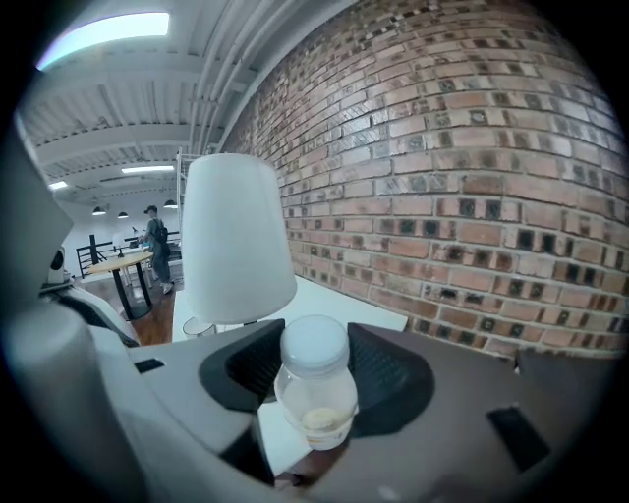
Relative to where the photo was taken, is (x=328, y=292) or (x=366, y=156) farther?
(x=328, y=292)

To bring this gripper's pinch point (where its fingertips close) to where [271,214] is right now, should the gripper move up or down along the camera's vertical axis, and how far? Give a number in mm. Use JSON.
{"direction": "up", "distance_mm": 91}

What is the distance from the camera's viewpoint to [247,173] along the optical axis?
0.132 m

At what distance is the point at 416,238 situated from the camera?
0.373m

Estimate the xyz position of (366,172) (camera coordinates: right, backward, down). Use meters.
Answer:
(0.165, -0.445, -0.256)

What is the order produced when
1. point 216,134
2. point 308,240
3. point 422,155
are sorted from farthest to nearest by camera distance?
point 216,134 > point 308,240 > point 422,155

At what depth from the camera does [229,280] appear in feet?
0.425

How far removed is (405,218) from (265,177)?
39.2cm

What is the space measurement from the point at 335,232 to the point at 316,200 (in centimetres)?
16.6

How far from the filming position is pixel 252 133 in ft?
3.373

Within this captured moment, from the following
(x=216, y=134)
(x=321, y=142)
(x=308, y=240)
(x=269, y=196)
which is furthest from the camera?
(x=216, y=134)

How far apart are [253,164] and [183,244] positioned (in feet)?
0.376

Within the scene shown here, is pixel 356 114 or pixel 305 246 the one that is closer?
pixel 356 114

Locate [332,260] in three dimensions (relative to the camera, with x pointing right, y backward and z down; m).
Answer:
(0.068, -0.613, 0.047)

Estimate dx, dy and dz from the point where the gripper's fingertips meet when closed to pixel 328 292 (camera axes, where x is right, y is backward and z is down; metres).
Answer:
(0.060, -0.514, 0.131)

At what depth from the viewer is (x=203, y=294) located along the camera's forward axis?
0.125 metres

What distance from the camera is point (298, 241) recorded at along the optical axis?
2.494 feet

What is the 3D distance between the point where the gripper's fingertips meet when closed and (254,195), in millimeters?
125

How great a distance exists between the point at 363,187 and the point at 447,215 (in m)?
0.271

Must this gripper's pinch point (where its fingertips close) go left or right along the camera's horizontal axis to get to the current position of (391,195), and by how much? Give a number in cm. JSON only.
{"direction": "right", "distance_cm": 23.3}

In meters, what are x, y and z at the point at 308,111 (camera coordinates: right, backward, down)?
(-0.040, -0.565, -0.671)

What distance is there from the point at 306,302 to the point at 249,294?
0.439 m

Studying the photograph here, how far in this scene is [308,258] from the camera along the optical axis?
28.64 inches

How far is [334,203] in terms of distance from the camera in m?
0.561

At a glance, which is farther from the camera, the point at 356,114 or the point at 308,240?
the point at 308,240

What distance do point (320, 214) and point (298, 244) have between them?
0.720 feet

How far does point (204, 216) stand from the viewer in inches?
4.73
